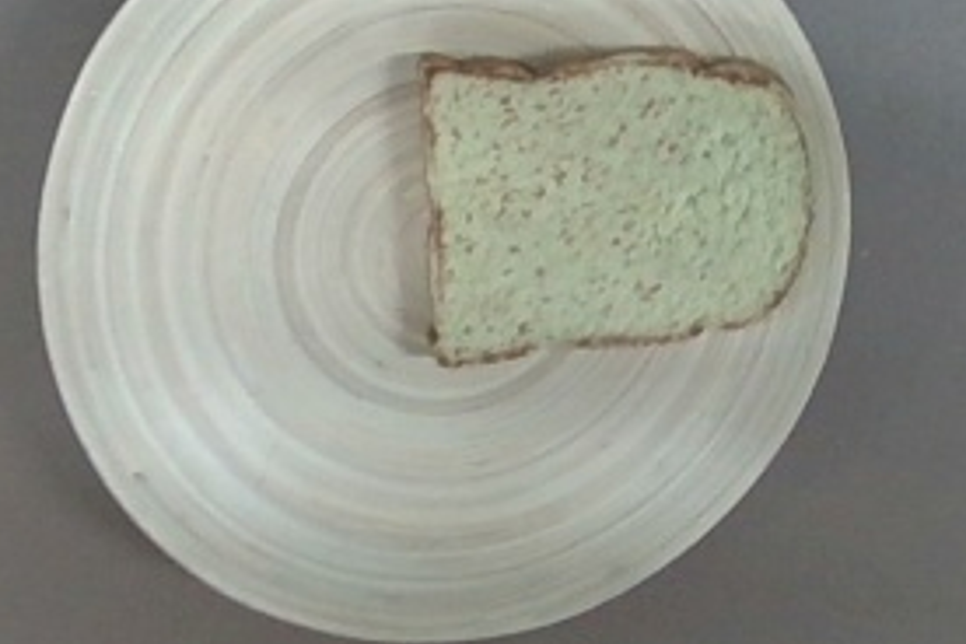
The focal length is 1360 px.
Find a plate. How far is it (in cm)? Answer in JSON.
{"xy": [260, 400], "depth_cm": 52.2}
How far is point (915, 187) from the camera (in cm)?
56.6
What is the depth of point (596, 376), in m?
0.545
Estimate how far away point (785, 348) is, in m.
0.529
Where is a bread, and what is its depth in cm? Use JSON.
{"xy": [621, 197], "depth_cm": 50.2}
